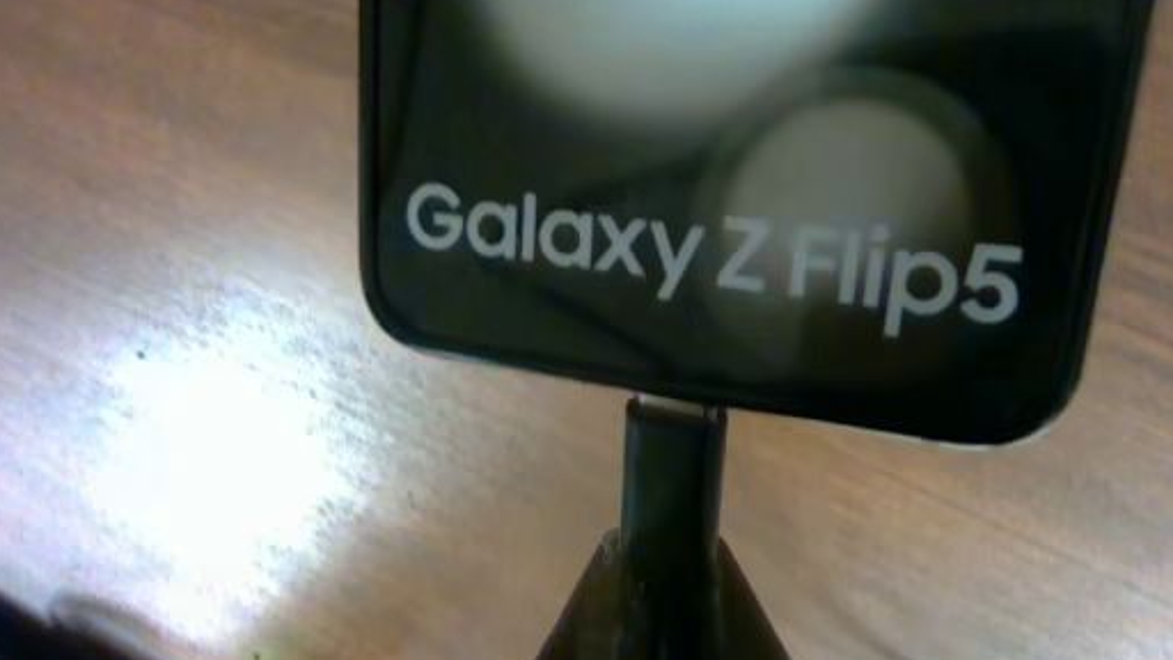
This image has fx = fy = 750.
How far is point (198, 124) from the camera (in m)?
0.322
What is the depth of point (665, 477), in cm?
7.9
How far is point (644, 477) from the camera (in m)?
0.080
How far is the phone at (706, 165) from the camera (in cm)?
6.8
